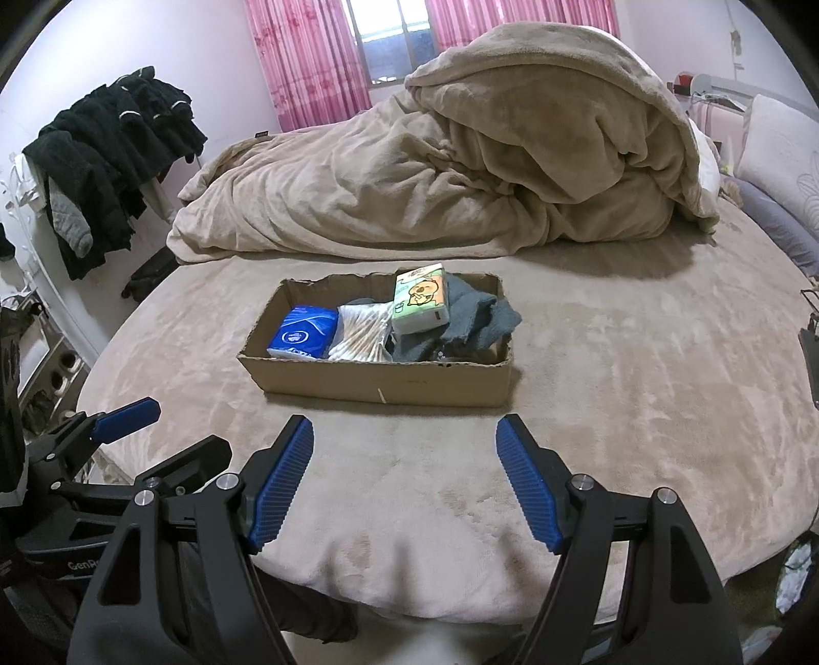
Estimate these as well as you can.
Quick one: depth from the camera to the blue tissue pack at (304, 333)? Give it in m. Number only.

0.299

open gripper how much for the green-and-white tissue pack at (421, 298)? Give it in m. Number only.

0.045

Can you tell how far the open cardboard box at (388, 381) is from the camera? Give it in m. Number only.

0.264

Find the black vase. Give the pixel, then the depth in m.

no black vase in view

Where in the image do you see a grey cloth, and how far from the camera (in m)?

(471, 320), 0.242 meters

